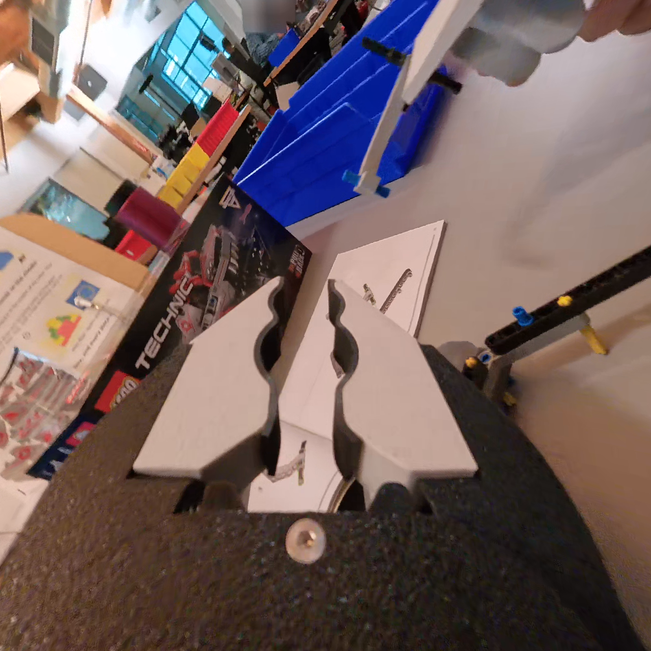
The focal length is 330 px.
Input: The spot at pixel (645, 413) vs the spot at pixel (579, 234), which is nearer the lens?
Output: spot at pixel (645, 413)
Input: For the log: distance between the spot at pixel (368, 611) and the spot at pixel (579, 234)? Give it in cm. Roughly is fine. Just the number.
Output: 23
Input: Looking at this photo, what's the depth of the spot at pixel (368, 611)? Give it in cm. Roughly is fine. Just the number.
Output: 4
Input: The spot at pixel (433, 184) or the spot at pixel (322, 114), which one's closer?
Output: spot at pixel (433, 184)
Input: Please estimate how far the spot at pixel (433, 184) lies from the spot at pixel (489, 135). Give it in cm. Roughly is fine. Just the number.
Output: 6
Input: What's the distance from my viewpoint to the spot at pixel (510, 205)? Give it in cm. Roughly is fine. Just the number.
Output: 24
